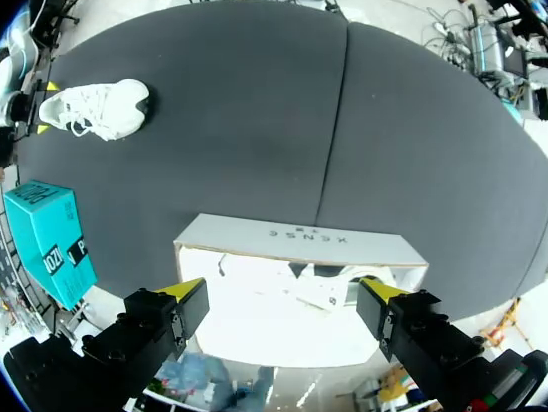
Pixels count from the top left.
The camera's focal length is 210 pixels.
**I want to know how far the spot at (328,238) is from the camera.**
around 318 mm

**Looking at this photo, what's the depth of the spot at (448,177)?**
around 303 mm

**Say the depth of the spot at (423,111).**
around 271 mm

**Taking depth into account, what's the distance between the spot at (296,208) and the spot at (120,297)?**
around 573 mm

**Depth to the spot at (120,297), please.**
around 456 mm

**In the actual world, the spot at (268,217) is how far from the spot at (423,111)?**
around 333 mm

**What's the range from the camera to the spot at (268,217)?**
around 346 mm

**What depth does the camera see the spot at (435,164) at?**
around 298 mm

